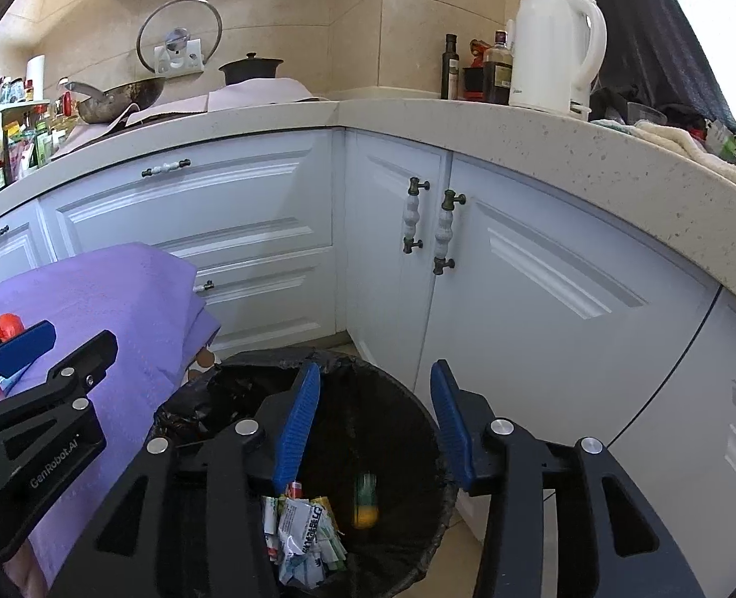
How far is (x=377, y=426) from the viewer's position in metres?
0.284

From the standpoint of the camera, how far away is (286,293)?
85.5 centimetres

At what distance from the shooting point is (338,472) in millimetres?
303

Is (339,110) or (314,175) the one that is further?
(314,175)

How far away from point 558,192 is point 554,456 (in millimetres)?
246

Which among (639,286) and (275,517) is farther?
(275,517)

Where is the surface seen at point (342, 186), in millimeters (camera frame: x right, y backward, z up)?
(-64, -728, 278)

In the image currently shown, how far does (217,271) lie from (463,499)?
2.596 feet

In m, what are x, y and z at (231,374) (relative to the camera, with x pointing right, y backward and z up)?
(-0.141, -0.291, -0.077)

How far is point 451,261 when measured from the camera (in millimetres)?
410

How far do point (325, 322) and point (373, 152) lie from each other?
56.7 cm

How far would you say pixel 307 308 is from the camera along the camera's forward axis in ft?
2.989

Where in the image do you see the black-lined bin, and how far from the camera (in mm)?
[392,436], 270 mm

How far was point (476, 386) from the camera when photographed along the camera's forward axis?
423 mm

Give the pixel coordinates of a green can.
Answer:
(365, 500)

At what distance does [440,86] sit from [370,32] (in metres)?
0.258

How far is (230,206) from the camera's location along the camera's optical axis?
2.139 feet

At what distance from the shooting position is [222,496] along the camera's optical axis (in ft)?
0.170

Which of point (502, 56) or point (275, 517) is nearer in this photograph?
point (275, 517)
